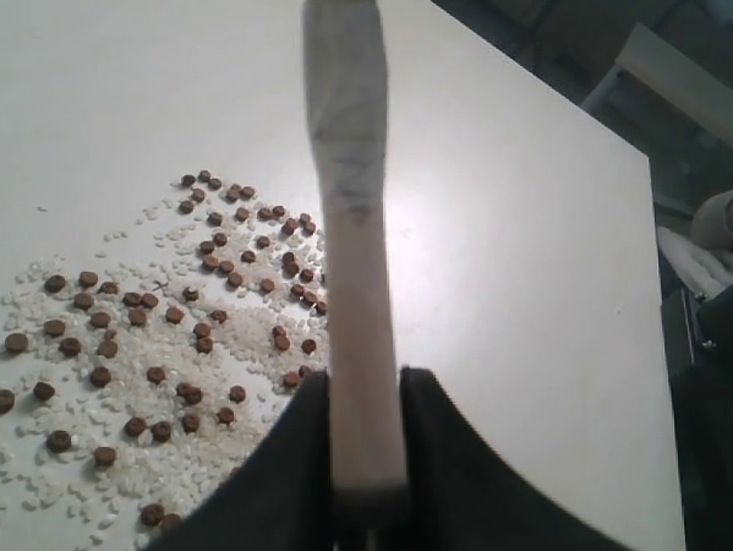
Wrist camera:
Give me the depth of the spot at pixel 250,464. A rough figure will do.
84 millimetres
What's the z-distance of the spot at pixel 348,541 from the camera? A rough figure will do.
87 millimetres
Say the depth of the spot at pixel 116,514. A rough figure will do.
215 millimetres
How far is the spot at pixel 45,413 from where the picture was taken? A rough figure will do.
226 millimetres
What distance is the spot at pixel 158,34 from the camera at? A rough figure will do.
442 millimetres
